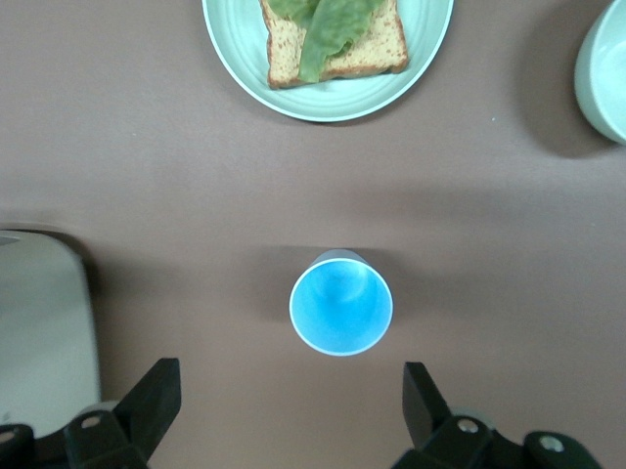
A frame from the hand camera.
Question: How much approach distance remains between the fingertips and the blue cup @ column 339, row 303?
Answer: Close to 20.0 centimeters.

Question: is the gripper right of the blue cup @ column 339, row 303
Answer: no

